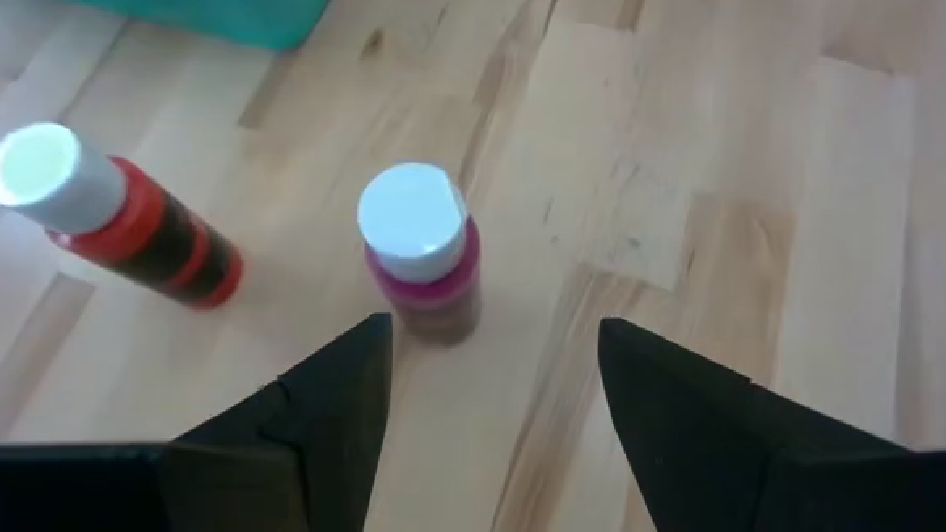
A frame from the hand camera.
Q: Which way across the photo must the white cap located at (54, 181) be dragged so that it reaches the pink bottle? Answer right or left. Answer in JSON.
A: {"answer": "right"}
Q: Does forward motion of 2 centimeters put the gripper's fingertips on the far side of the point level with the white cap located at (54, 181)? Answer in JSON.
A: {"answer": false}
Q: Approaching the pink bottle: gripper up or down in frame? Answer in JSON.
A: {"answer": "up"}
